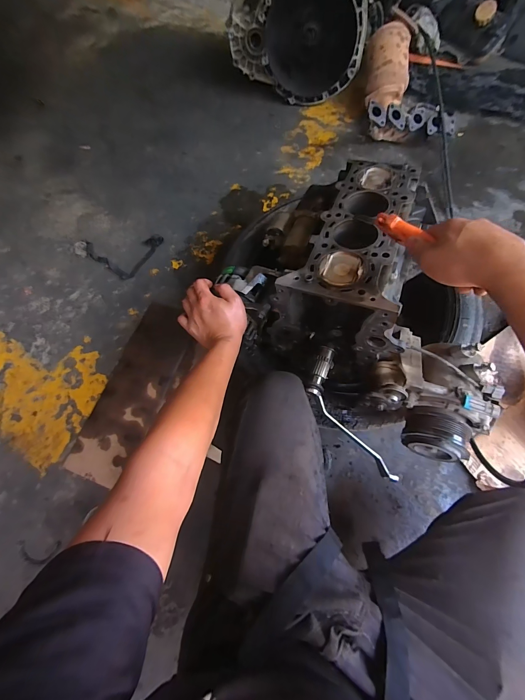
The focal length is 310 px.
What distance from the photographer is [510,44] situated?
117.8cm

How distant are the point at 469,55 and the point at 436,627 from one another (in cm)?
177.8

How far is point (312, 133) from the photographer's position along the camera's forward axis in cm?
110.8

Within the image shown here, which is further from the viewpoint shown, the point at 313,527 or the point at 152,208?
the point at 152,208

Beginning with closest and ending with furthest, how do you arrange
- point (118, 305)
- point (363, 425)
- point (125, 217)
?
point (363, 425), point (118, 305), point (125, 217)

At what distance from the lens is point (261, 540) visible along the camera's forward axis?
0.424 m

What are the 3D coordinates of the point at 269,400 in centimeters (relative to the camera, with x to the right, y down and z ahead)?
(1.1, 9.1, 55.1)

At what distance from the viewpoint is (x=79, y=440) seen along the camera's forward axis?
796 millimetres

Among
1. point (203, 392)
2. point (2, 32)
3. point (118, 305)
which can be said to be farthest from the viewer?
point (2, 32)

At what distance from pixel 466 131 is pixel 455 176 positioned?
264 millimetres

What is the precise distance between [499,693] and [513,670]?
3.7 cm

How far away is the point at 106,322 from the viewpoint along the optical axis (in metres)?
0.883

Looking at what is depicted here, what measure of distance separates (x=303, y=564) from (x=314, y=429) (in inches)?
8.24

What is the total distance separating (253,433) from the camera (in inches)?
20.32

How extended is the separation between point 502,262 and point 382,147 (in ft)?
3.472

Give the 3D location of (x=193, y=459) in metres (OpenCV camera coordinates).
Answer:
(-0.073, 0.114, 0.318)

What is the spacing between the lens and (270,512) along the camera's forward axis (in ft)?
1.437

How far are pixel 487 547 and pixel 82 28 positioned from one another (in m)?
2.158

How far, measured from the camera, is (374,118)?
956 millimetres

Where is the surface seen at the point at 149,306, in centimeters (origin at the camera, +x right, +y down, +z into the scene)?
(-32.2, -12.3, 87.3)

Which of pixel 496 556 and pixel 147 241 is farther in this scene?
pixel 147 241

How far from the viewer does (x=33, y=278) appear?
0.960 metres

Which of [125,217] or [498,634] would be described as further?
[125,217]
